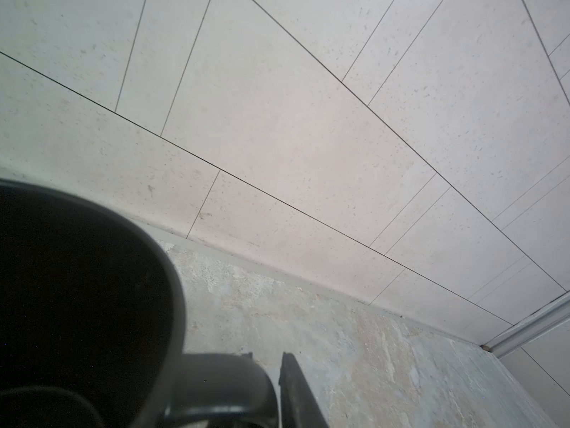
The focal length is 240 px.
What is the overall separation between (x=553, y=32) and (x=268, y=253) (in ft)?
1.147

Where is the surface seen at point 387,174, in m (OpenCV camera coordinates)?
(0.122, -0.043, 0.299)

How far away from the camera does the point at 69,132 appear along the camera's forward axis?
18.7 cm

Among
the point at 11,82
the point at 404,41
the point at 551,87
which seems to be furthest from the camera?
the point at 551,87

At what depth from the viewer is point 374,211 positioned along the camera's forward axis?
324mm

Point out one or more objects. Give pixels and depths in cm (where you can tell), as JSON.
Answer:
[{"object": "tabletop", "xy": [342, 351], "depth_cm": 24.8}, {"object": "black mug", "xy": [47, 296]}]

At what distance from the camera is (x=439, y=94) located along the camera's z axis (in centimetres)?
26.7

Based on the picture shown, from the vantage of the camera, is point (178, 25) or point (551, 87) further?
point (551, 87)

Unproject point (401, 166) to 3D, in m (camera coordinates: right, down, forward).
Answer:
(0.138, -0.052, 0.300)

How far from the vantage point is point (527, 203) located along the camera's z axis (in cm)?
38.1

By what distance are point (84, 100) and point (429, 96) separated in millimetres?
320

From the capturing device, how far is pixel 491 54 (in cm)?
25.6

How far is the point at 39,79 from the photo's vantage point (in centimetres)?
16.7

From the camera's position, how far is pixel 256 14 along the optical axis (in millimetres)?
187

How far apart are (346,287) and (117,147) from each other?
1.125 feet

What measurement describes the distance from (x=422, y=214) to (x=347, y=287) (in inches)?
5.77

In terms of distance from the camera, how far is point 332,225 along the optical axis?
0.316 meters

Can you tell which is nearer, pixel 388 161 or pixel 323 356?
pixel 323 356
